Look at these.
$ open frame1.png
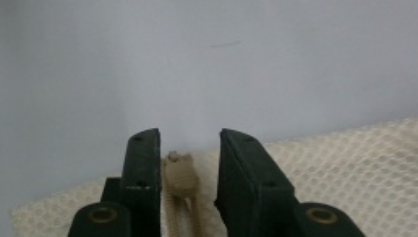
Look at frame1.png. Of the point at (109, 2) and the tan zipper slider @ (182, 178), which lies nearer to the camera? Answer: Closer: the tan zipper slider @ (182, 178)
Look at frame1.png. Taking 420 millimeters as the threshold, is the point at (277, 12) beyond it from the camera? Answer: No
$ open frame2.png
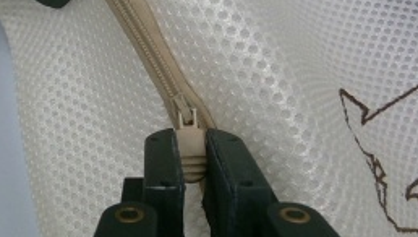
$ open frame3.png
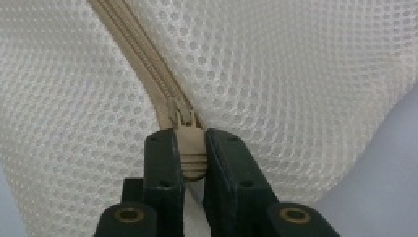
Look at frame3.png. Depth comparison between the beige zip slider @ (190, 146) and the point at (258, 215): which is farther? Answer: The beige zip slider @ (190, 146) is the more distant one.
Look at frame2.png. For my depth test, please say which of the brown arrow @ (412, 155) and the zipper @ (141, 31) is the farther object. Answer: That would be the brown arrow.
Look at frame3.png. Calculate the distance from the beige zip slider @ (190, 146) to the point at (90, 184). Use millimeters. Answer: Close to 32 millimeters.
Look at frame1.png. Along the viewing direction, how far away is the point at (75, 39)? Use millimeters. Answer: Maybe 158 millimeters.
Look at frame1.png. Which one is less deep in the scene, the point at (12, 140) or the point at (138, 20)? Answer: The point at (12, 140) is nearer the lens.
